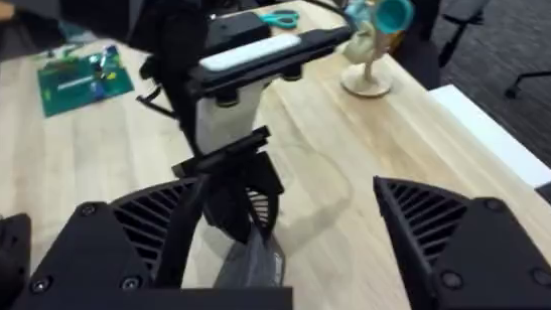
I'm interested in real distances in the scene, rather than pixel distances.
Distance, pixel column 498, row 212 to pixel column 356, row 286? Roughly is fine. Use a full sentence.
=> A straight line from pixel column 498, row 212 to pixel column 356, row 286 would be 14 in long.
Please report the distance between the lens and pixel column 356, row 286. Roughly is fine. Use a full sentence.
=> Measured from the camera, pixel column 356, row 286 is 18 in away.
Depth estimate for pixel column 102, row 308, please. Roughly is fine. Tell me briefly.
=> The depth at pixel column 102, row 308 is 4 in.
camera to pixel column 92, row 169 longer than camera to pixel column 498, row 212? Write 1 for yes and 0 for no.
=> 1
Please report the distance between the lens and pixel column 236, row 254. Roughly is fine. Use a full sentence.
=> The distance between the lens and pixel column 236, row 254 is 17 in.
